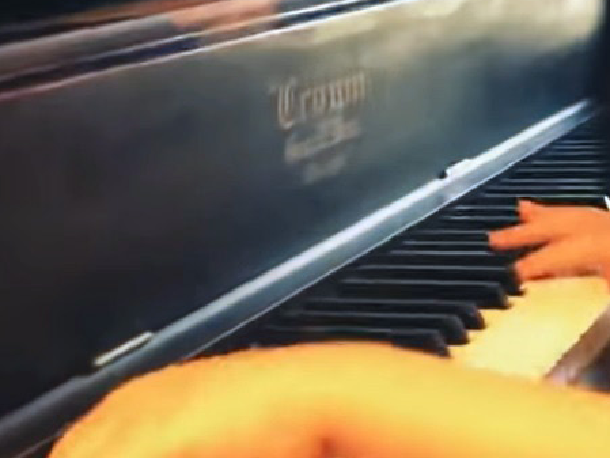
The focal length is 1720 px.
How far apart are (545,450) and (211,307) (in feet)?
1.48

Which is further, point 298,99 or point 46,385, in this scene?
point 298,99

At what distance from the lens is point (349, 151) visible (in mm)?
1274

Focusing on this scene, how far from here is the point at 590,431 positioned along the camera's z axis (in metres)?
0.65

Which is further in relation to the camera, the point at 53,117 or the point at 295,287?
the point at 295,287

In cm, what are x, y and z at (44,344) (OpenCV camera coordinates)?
(-13, 6, 90)

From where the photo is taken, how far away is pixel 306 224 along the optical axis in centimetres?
121

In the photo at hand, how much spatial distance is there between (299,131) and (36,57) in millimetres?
324

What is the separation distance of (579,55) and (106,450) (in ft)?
4.00

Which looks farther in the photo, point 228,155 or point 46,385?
point 228,155

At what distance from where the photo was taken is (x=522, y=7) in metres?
1.60

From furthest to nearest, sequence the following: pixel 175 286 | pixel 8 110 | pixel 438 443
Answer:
pixel 175 286
pixel 8 110
pixel 438 443

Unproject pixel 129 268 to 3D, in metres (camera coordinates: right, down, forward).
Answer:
(-0.10, 0.02, 0.99)

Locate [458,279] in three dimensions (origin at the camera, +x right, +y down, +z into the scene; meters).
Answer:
(0.11, 0.03, 1.18)

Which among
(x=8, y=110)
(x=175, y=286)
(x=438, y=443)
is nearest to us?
(x=438, y=443)

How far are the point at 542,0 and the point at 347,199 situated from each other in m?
0.48

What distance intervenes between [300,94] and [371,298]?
0.50ft

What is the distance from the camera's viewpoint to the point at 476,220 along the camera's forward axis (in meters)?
1.36

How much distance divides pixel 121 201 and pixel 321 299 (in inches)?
7.9

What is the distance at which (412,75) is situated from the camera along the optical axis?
137 cm

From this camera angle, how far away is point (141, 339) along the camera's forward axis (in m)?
0.99

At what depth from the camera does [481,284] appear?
1162 mm

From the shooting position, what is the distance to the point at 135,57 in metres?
0.98
